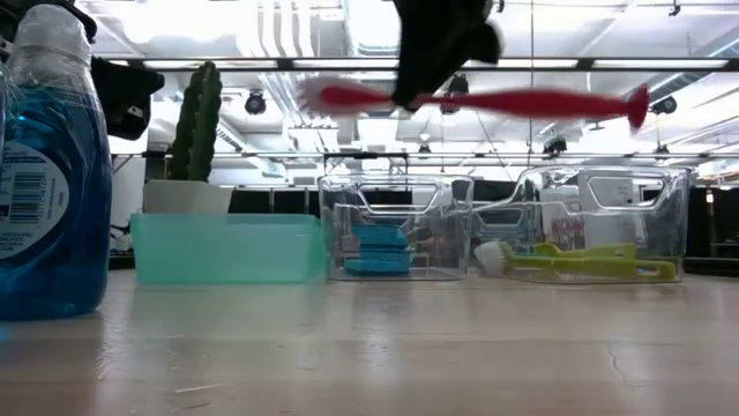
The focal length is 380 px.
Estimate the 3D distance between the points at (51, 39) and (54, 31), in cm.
0.8
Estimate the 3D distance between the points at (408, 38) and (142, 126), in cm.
34.2
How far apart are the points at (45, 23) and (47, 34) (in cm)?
0.9
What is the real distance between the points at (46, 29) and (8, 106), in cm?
8.0
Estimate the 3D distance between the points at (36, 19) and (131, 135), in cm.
12.9
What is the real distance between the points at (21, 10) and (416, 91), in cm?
37.1
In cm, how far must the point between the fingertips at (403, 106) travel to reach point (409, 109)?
0.5
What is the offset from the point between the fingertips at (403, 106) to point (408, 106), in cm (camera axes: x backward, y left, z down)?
0.7, -0.3, 0.2
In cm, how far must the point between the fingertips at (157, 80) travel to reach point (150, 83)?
0.8
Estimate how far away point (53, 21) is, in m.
0.350
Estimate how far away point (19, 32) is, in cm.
34.4
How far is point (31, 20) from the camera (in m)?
0.343
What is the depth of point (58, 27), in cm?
35.6
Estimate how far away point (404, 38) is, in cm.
28.2
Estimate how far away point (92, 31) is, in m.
0.388
